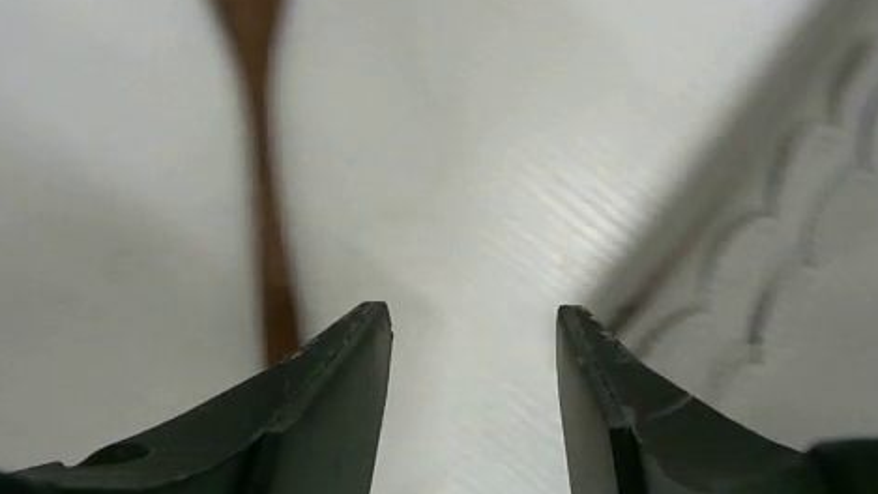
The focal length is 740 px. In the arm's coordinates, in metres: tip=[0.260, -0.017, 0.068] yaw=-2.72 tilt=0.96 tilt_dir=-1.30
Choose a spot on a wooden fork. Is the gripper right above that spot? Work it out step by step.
Wooden fork: pixel (251, 21)
Spot straight below the gripper: (446, 304)
Offset right in the picture ≈ -0.055 m
Offset up in the picture ≈ 0.078 m
Picture right, in the arm's axes = (cos(yaw), sin(yaw)) = (cos(-2.72), sin(-2.72)) = (-0.912, -0.409)
Picture up, in the arm's axes = (-sin(yaw), cos(yaw)) = (0.409, -0.912)
Move = offset right × picture right + offset up × picture up = -0.055 × (-0.912, -0.409) + 0.078 × (0.409, -0.912) = (0.082, -0.049) m
New position = tip + move = (0.260, -0.017) + (0.082, -0.049) = (0.342, -0.066) m
Distance to move = √(0.082² + (-0.049)²) = 0.096 m
Lined up (within 0.02 m)? 0.096 ≥ 0.02, so no
